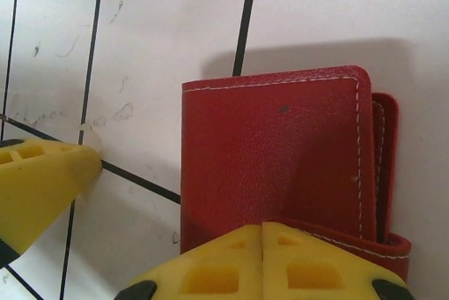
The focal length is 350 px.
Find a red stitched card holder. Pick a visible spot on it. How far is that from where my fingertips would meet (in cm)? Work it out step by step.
Where the fingertips would meet: at (261, 243), depth ≈ 9.3 cm
Red stitched card holder: at (281, 146), depth ≈ 10.0 cm
Forward = object depth − fingertip depth = 10.0 − 9.3 = 0.7 cm
Right of the fingertips ≈ 0.6 cm
Down from the fingertips ≈ -2.5 cm
Straight-line distance = √(forward² + right² + down²) = √(0.7² + 0.6² + (-2.5)²) = 2.7 cm
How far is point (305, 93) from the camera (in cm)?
9.6
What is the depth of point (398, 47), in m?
0.103
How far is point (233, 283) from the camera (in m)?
0.070
